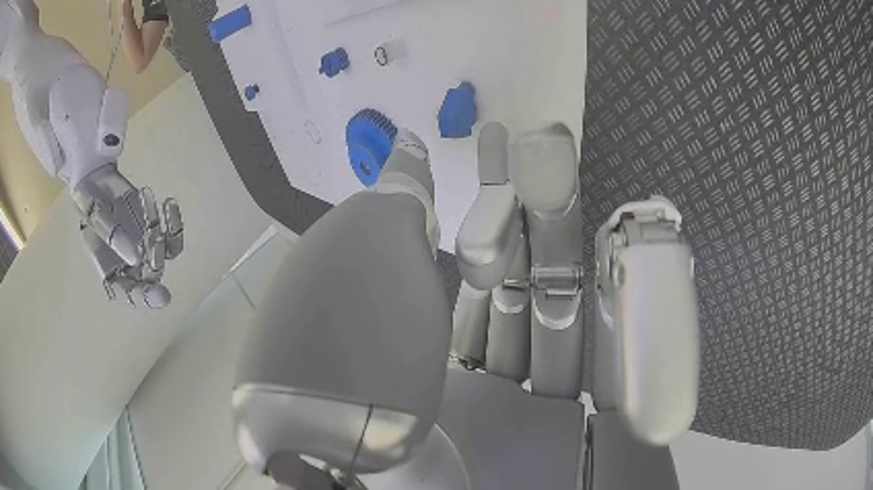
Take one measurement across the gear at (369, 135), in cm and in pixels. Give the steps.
True size ≈ 4.6 cm
Opposite edges: (352, 170), (381, 113)
Size in pixels = √((381 − 352)² + (170 − 113)²) = 64 px
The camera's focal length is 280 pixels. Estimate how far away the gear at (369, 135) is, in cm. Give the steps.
Distance = focal length × true size / size in pixels = 280 × 4.6 / 64 = 20.1 cm
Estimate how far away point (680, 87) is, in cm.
8.5
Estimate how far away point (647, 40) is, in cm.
8.5
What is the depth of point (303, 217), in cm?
43.5
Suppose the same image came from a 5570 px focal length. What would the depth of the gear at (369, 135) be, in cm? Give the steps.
Distance = focal length × true size / size in pixels = 5570 × 4.6 / 64 = 400.3 cm
